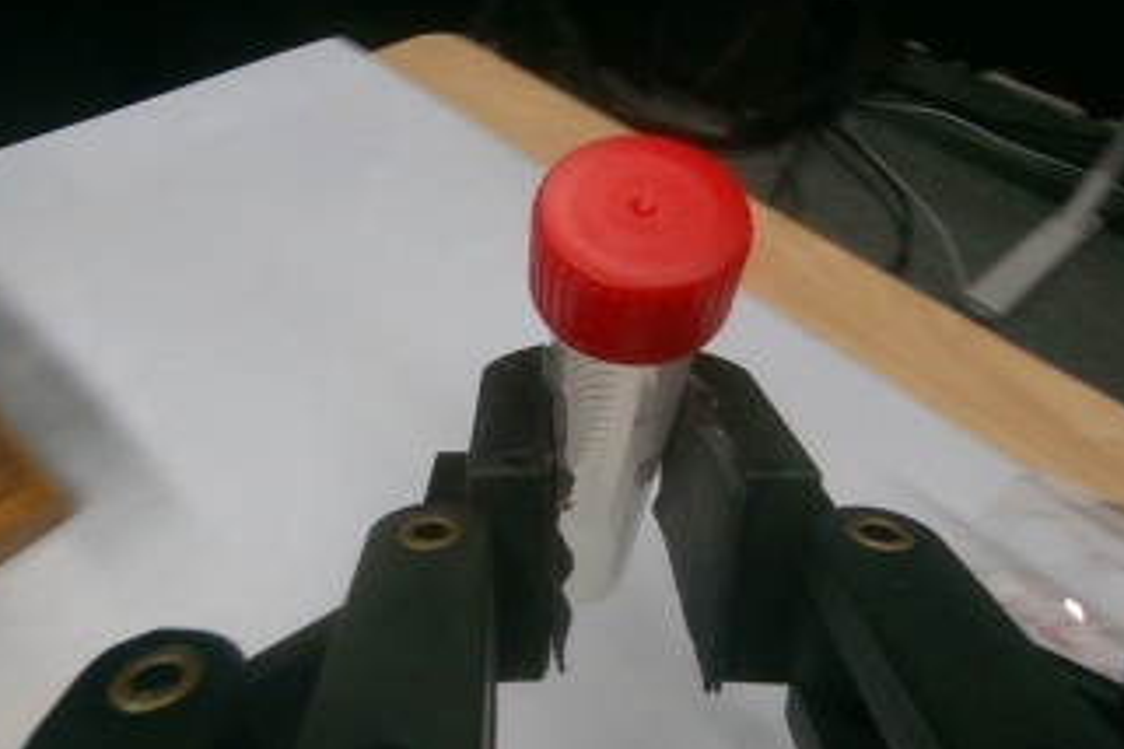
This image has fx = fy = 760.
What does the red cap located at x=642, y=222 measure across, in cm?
I'd estimate 1.6 cm.

